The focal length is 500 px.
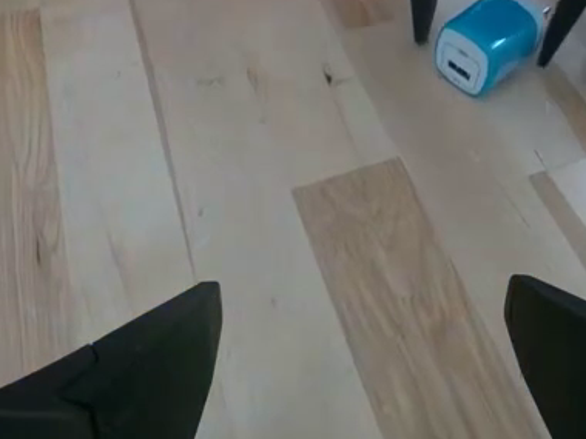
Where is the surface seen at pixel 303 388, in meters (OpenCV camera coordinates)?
(0.004, 0.055, 0.163)

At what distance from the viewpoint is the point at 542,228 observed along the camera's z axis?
7.15 inches

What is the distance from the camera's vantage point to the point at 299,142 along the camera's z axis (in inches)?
8.16

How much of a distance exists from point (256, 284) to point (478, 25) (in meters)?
0.133

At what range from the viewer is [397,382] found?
161 mm

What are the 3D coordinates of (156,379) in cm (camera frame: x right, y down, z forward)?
(-2.0, 2.4, 7.6)

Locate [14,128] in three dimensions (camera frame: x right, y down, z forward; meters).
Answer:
(-0.120, -0.039, 0.221)

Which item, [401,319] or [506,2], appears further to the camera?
[506,2]

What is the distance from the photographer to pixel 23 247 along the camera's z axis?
7.65 inches

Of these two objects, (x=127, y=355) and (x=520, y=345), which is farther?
(x=520, y=345)

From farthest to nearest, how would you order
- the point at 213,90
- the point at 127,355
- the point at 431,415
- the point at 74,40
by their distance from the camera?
the point at 74,40 → the point at 213,90 → the point at 431,415 → the point at 127,355

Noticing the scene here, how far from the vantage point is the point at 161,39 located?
0.240 meters

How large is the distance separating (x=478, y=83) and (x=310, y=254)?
0.330ft

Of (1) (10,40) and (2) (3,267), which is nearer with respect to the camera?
(2) (3,267)

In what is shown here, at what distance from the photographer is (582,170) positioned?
192 mm

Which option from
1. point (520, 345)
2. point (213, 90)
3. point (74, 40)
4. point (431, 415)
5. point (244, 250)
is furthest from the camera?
point (74, 40)

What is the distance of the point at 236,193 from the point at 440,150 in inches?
3.32

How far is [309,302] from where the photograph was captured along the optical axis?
176mm

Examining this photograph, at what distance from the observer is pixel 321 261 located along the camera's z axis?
18.3cm

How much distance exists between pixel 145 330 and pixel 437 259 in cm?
12.5

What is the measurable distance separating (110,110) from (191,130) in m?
0.039

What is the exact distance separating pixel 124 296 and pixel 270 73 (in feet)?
0.377

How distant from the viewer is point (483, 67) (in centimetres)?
19.3
